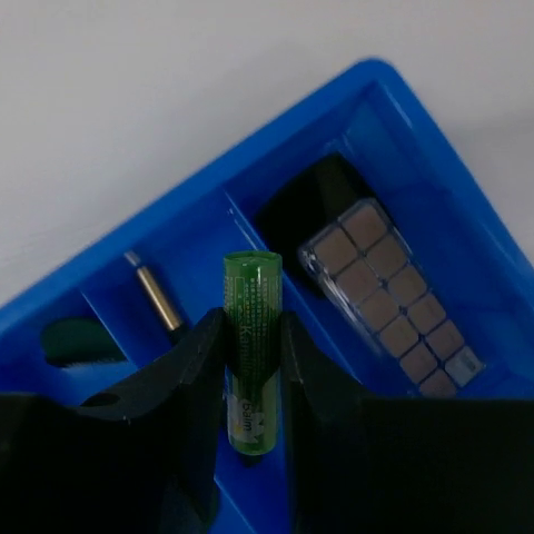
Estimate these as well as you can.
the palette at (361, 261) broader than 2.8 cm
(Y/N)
Y
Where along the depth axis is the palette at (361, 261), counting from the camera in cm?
24 cm.
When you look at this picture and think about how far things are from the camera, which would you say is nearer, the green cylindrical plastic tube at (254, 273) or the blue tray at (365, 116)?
The green cylindrical plastic tube, I think.
